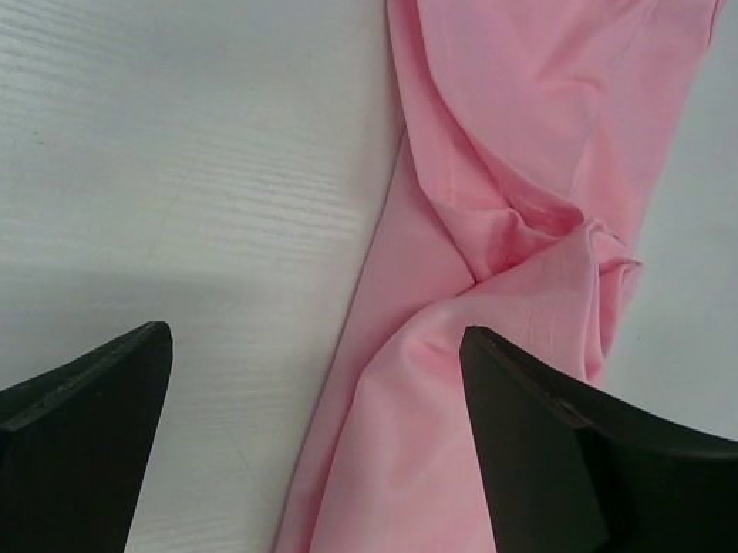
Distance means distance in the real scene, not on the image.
(1) What distance is there between pixel (33, 134) and pixel (464, 347)?
Solution: 6 inches
(2) Let me know the depth of pixel (391, 495).
Solution: 9 inches
(3) I want to know how far pixel (383, 68) is from the camera.
Solution: 9 inches
(4) What distance is pixel (204, 418) from the camera at?
Solution: 8 inches
(5) Looking at this photo, would you say pixel (270, 289) is nearer to the camera than pixel (33, 134)?
Solution: no
(6) Which is farther from the spot the photo was taken from, pixel (502, 468) or pixel (464, 347)?
Solution: pixel (464, 347)
